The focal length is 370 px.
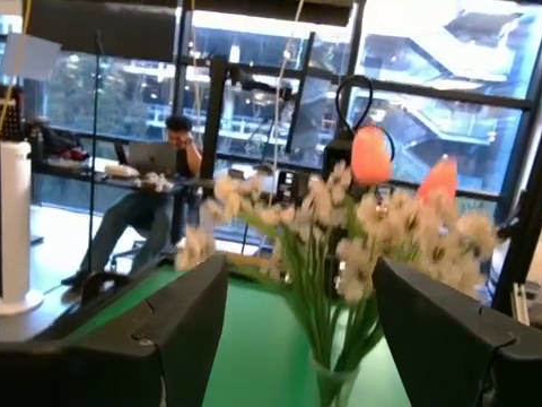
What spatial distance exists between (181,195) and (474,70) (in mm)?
2809

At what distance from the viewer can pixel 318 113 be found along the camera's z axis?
347.7 cm

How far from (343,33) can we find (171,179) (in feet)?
6.921

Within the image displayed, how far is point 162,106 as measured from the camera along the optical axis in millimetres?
3573

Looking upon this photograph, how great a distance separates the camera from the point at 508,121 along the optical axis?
334.4cm

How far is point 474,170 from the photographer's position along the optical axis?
11.305 feet

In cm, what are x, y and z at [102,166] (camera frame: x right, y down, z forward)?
(-112.3, -24.4, 242.6)

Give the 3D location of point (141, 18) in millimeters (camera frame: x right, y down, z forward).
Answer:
(-1224, -1746, 3453)

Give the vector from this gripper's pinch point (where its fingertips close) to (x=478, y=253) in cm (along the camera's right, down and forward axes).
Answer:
(12.4, 1.2, 12.6)

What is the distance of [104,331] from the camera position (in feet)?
0.203

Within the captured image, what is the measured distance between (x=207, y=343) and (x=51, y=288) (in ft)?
9.151

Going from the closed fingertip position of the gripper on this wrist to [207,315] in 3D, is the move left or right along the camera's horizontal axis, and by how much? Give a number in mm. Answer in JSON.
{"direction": "left", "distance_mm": 25}

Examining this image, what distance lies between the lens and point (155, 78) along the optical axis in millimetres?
3545

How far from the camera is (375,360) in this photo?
1.974ft

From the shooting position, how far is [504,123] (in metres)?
3.352

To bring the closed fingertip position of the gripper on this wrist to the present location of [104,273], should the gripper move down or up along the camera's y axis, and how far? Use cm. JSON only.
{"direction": "down", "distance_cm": 11.2}

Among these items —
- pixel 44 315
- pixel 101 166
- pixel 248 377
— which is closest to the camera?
pixel 248 377

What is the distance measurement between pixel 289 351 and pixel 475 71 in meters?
3.537

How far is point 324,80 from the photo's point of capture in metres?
3.426

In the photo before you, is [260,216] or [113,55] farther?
[113,55]

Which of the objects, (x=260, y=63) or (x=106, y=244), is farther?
(x=260, y=63)

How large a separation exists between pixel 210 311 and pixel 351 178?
0.257m

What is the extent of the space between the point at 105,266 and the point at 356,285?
2.671 m

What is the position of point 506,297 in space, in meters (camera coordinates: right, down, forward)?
(0.472, 0.189, 0.726)

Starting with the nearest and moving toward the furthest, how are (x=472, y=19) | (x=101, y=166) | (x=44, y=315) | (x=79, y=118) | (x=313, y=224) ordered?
(x=313, y=224)
(x=44, y=315)
(x=101, y=166)
(x=472, y=19)
(x=79, y=118)

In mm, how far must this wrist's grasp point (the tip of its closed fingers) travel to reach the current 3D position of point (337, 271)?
212

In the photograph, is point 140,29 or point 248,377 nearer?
point 248,377
